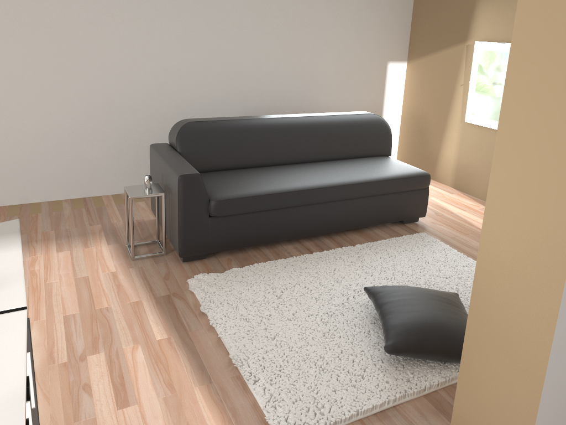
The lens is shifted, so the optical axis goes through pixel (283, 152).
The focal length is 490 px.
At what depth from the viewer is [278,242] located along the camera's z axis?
12.3 ft

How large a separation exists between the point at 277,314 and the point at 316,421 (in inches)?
30.8

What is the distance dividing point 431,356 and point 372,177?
1.76 meters

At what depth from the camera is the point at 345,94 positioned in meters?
5.53

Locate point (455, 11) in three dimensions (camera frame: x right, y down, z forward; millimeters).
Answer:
(1806, -1466, 5087)

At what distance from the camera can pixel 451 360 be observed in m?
2.37

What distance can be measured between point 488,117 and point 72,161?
3966 mm

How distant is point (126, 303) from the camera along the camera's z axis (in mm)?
2864

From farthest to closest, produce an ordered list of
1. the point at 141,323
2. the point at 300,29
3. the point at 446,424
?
the point at 300,29
the point at 141,323
the point at 446,424

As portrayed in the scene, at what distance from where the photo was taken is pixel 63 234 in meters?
3.74

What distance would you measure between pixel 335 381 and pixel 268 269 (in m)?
1.10

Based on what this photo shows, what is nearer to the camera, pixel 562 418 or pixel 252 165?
pixel 562 418

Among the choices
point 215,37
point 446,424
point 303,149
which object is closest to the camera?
point 446,424

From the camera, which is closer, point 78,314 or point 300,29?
point 78,314

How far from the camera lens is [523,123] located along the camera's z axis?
1211 mm

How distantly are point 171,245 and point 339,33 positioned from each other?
9.78 ft

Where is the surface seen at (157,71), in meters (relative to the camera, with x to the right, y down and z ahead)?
(-1.17, -0.76, 4.53)

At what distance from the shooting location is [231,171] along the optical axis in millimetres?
3892

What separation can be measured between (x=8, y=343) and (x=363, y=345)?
67.2 inches

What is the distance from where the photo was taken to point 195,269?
10.8 feet

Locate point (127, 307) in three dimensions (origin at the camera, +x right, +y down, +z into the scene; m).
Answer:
(-0.90, 0.90, 2.83)

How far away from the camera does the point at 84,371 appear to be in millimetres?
2301

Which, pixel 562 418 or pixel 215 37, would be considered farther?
pixel 215 37
